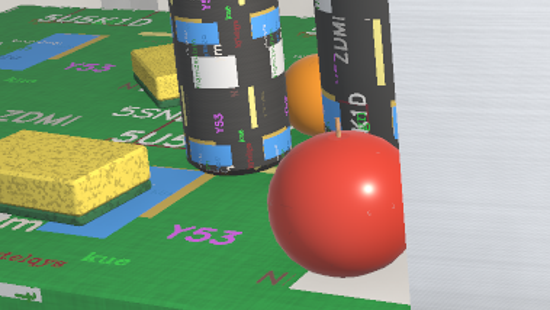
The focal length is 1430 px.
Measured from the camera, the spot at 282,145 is 37.0 inches away.
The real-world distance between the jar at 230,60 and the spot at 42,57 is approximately 16.3 inches.
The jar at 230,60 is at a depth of 35.6 inches.
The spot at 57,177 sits 34.5 inches from the camera.
